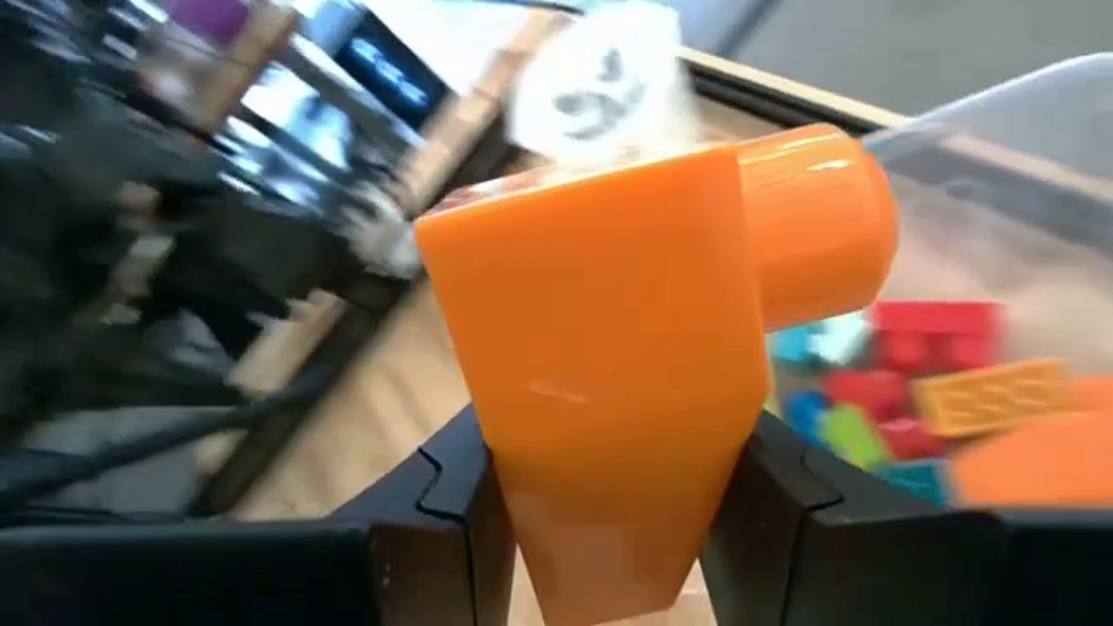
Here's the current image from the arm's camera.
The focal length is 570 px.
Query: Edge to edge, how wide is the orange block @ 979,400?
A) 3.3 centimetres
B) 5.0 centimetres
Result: A) 3.3 centimetres
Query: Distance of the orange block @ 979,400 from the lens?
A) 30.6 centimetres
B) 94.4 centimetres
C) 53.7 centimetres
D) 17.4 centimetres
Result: A) 30.6 centimetres
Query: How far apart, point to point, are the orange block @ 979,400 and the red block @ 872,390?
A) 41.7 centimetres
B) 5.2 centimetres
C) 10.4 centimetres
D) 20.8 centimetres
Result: B) 5.2 centimetres
